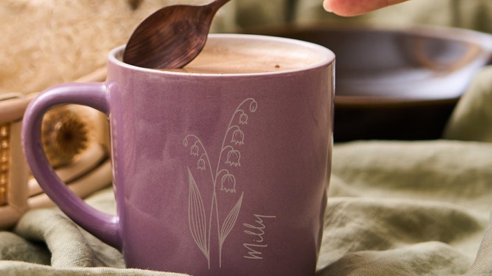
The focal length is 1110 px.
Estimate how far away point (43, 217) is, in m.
0.45
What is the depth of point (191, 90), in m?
0.39
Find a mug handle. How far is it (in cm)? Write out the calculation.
Location: (46, 169)
Edge pixels: (51, 87), (101, 239)
Apparent size = sqrt((101 - 51)^2 + (239 - 87)^2) = 160 px
Actual size ≈ 6.2 cm
Distance = focal length * actual size / apparent size = 1110 * 6.2 / 160 = 43.0 cm
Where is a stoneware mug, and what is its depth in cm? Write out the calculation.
Location: (209, 161)
Edge pixels: (25, 147), (327, 171)
Apparent size = sqrt((327 - 25)^2 + (171 - 147)^2) = 303 px
Actual size ≈ 11.0 cm
Distance = focal length * actual size / apparent size = 1110 * 11.0 / 303 = 40.3 cm
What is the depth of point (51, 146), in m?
0.49
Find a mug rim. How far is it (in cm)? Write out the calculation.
Location: (266, 37)
Edge pixels: (109, 62), (332, 53)
Apparent size = sqrt((332 - 109)^2 + (62 - 53)^2) = 223 px
Actual size ≈ 8.6 cm
Distance = focal length * actual size / apparent size = 1110 * 8.6 / 223 = 42.8 cm
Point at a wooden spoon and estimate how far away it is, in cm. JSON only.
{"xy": [188, 23], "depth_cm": 45.0}
